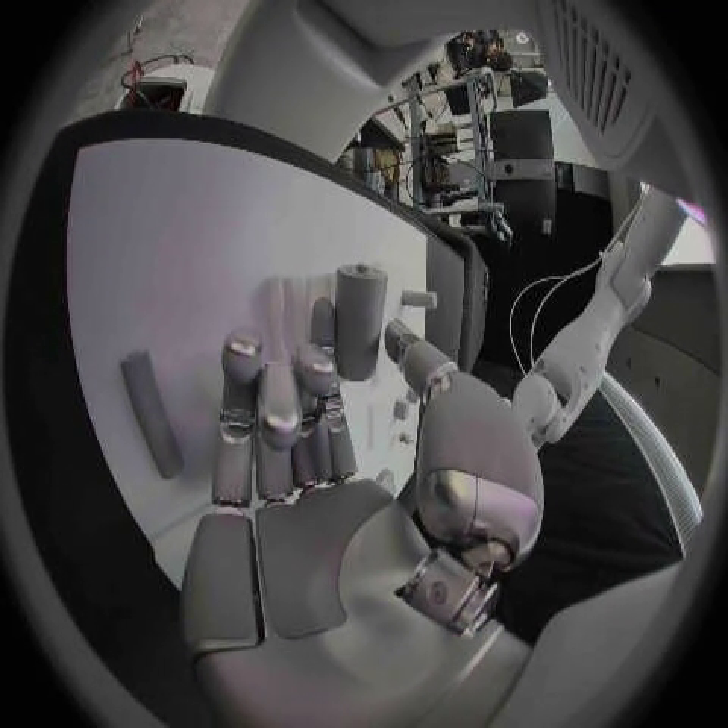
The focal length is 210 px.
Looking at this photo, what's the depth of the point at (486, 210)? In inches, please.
29.6

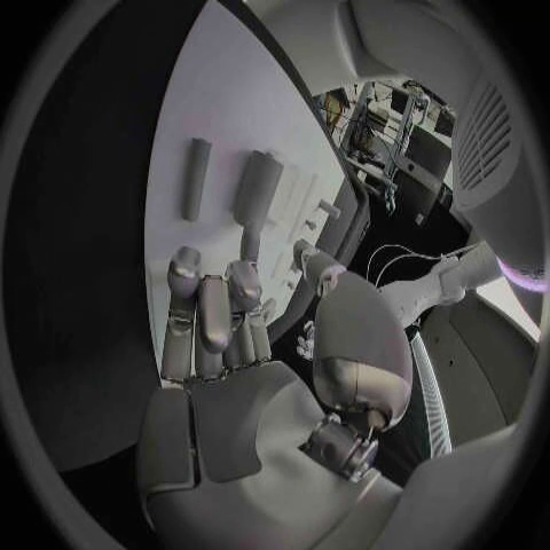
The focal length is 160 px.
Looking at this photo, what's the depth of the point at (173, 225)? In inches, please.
4.4

